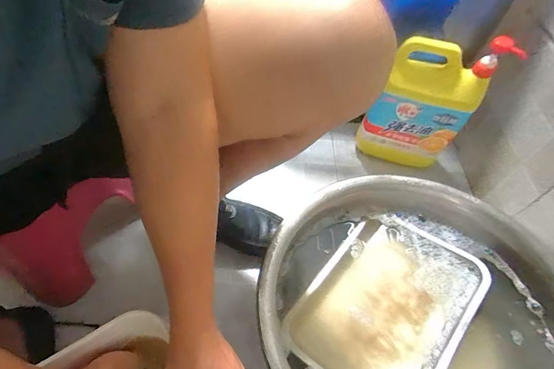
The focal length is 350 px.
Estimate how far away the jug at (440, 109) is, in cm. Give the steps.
Edges: (500, 35), (391, 163)
Actual span ≈ 34.1 cm
Apparent span = √((500 - 391)² + (163 - 35)²) = 168 px
Distance from the camera = focal length × actual span / apparent span = 350 × 34.1 / 168 = 71.0 cm
